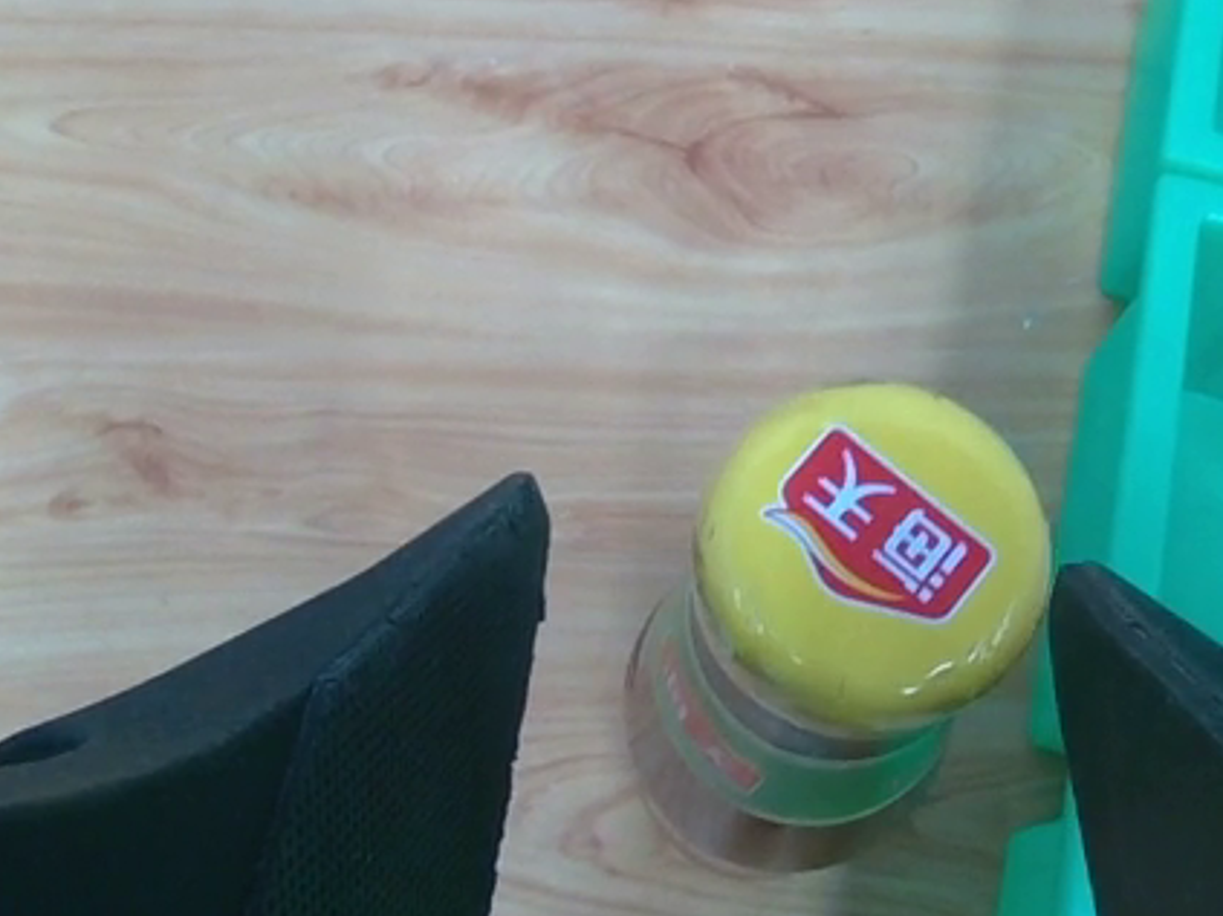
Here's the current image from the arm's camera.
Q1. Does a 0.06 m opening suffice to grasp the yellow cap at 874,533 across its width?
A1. Yes

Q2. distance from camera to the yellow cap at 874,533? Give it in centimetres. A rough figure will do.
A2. It's 11 cm away.

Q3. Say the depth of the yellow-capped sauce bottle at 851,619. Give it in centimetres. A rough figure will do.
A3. 11 cm or so.

